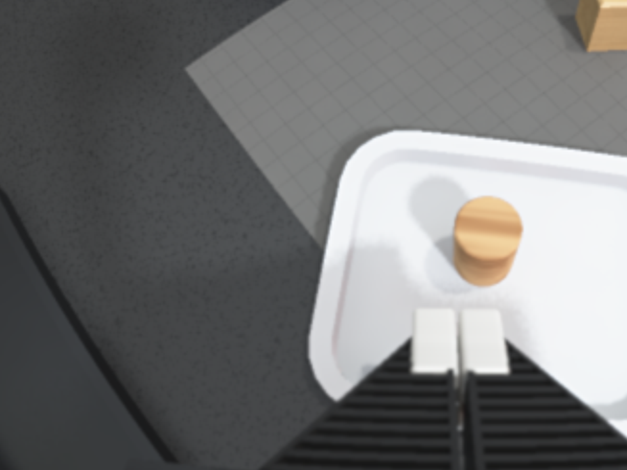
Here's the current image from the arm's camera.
Input: Find the distance between the block at pixel column 610, row 10 and the camera.
Output: 18.7 cm.
Input: Find the distance between the cylinder at pixel column 486, row 240 and the camera.
Output: 16.1 cm.
Input: Find the distance between the spot at pixel column 294, row 96 and the camera.
Output: 22.9 cm.
Input: Find the distance between the tray at pixel column 560, row 286 and the camera.
Output: 17.9 cm.
Input: Find the distance between the spot at pixel column 12, row 70 and the camera.
Output: 27.5 cm.
Input: Find the distance between the spot at pixel column 472, row 37 and the camera.
Output: 22.4 cm.
Input: Would you say the spot at pixel column 100, row 129 is behind the spot at pixel column 4, row 430, depth-wise, from the camera's view? (yes/no)
Output: Yes.
Input: From the camera, how far is the spot at pixel column 229, row 415?
Output: 19.1 cm.
